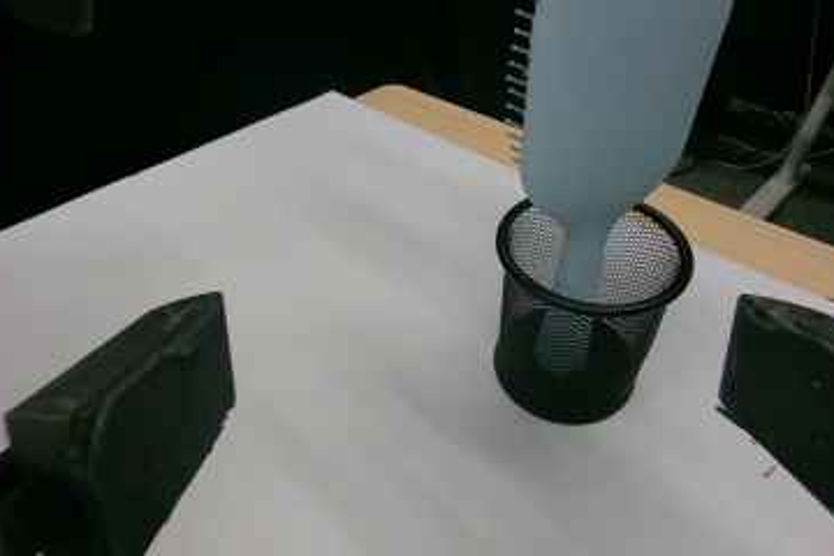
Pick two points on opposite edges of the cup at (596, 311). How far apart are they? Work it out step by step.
Actual span ≈ 7.5 cm
Opposite edges: (502, 310), (662, 313)
Span in the image = √((662 − 502)² + (313 − 310)²) = 160 px
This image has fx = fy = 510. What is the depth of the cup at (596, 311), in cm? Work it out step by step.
Depth = focal length × actual span ÷ span in the image = 510 × 7.5 ÷ 160 = 23.9 cm
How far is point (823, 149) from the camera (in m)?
1.59
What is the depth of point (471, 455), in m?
0.27
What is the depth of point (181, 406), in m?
0.07
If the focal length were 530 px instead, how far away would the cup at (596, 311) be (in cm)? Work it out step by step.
Depth = focal length × actual span ÷ span in the image = 530 × 7.5 ÷ 160 = 24.8 cm
